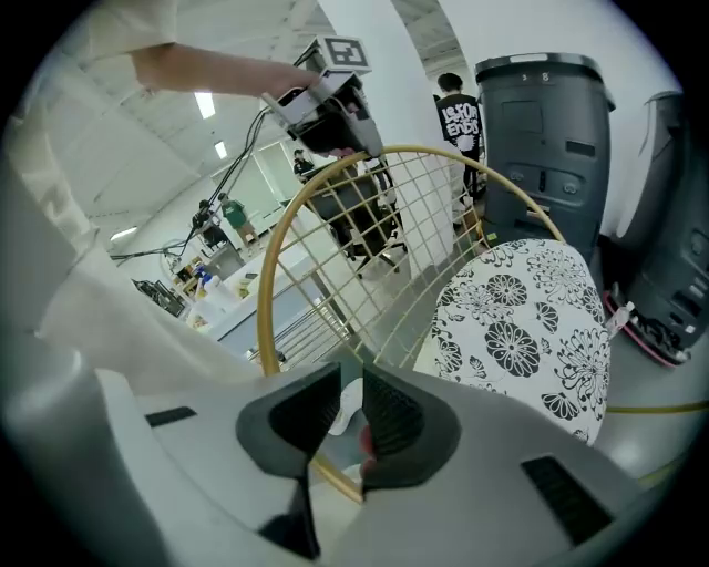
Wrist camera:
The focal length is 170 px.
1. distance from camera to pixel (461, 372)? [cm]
Roughly 22 cm from the viewpoint.
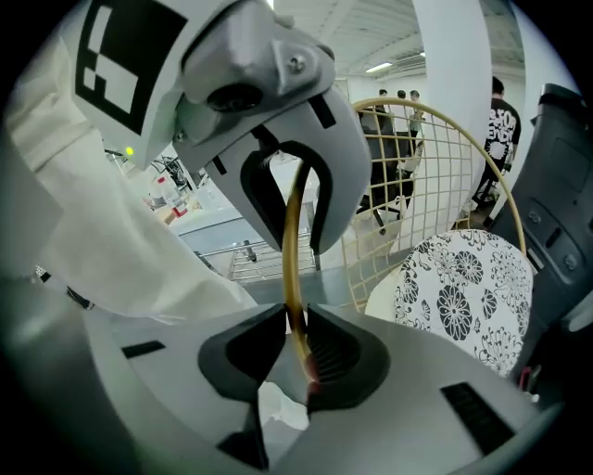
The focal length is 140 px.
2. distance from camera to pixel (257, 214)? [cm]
Roughly 12 cm from the viewpoint.
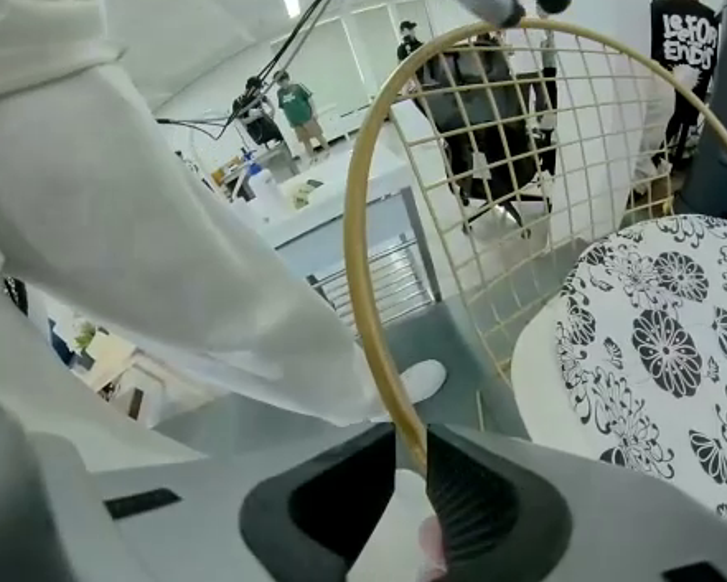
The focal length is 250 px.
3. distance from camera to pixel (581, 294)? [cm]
Roughly 23 cm from the viewpoint.
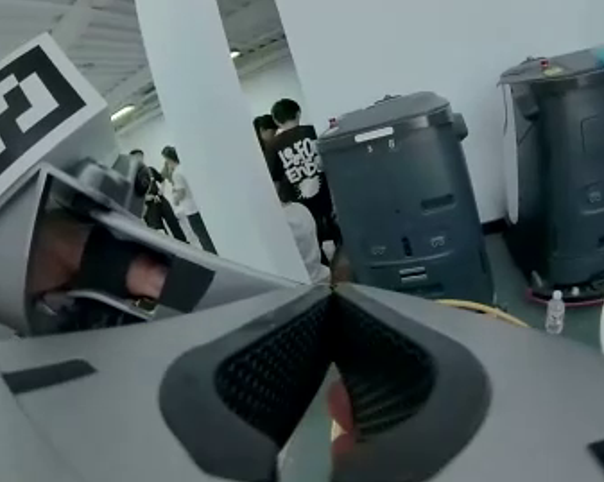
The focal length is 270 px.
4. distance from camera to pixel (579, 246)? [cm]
Roughly 88 cm from the viewpoint.
